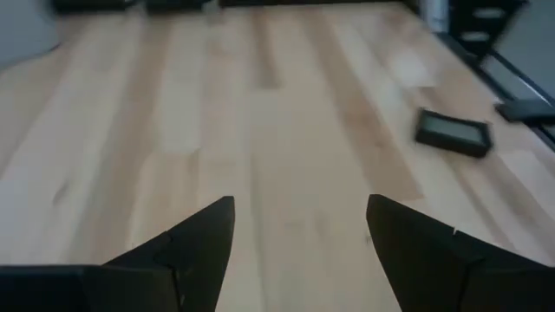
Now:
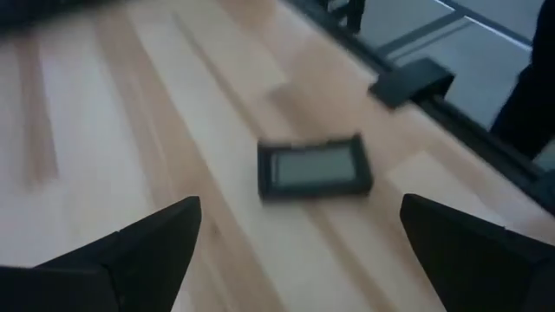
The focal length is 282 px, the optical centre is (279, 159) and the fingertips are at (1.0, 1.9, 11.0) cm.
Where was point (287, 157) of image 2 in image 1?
[437, 119]
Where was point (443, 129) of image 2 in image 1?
[548, 145]
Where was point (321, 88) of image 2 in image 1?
[458, 95]
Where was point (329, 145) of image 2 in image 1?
[465, 122]
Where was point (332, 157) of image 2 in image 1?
[466, 129]
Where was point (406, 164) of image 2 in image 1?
[514, 154]
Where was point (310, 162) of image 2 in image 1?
[451, 126]
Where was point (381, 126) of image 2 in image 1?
[499, 129]
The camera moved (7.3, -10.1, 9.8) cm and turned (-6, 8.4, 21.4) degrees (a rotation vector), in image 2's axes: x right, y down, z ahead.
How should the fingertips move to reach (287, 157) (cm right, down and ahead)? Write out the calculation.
Match in image 1: (437, 119)
Lens distortion: small
With the camera's turn undone = (437, 119) rotated by (6, -8.4, -21.4) degrees = (362, 46)
Shift in y = 46 − 157 = -111 px
Pixels from centre = 46 − 159 = -113 px
Depth = (focal length × move down − pixels from centre × move ahead) / shift = (282 × (-10.1) − (-113) × 9.8) / (-111) = (-2848.2 − (-1107.4)) / (-111) = -1740.8 / (-111) = 15.7 cm
Right of the camera = (x − centre x) × depth / focal length = (287 − 279) × 15.7 / 282 = 0.4 cm
Down from the camera = (y − centre y) × depth / focal length = (157 − 159) × 15.7 / 282 = -0.1 cm
Offset = (right, down, depth) − fingertips = (0.4, -0.1, 15.7) − (1.0, 1.9, 11.0) = (-0.6, -2.0, 4.7) cm
If I closed now, would that point be between the fingertips? no
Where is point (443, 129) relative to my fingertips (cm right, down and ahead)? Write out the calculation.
Match in image 1: (548, 145)
Lens distortion: small
With the camera's turn undone = (548, 145) rotated by (6, -8.4, -21.4) degrees = (459, 37)
Shift in y = 37 − 129 = -92 px
Pixels from centre = 37 − 159 = -122 px
Depth = (focal length × move down − pixels from centre × move ahead) / shift = (282 × (-10.1) − (-122) × 9.8) / (-92) = (-2848.2 − (-1195.6)) / (-92) = -1652.6 / (-92) = 18.0 cm
Right of the camera = (x − centre x) × depth / focal length = (443 − 279) × 18.0 / 282 = 10.5 cm
Down from the camera = (y − centre y) × depth / focal length = (129 − 159) × 18.0 / 282 = -1.9 cm
Offset = (right, down, depth) − fingertips = (10.5, -1.9, 18.0) − (1.0, 1.9, 11.0) = (9.5, -3.8, 7.0) cm
If I closed now, would that point be between the fingertips? no
